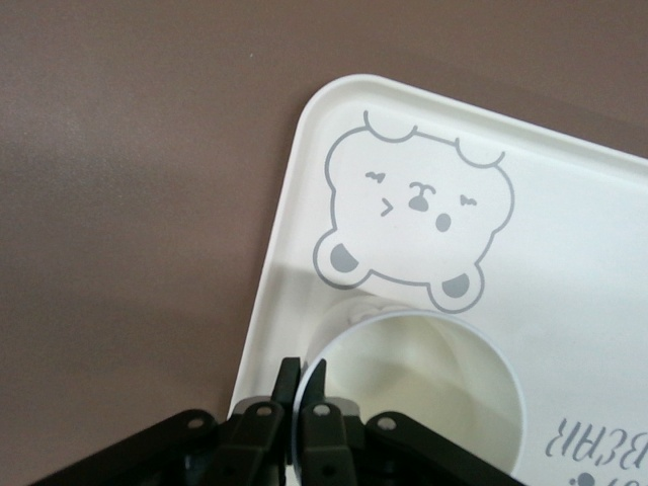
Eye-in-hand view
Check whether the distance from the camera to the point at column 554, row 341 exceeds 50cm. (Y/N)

N

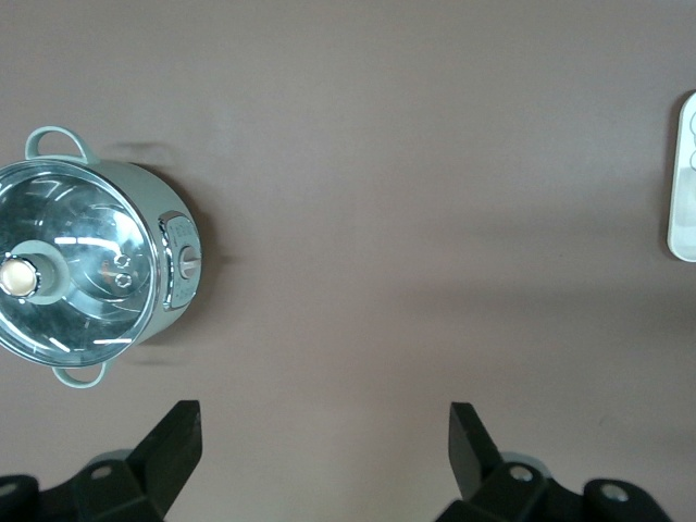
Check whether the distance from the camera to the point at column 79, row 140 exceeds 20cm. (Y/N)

Y

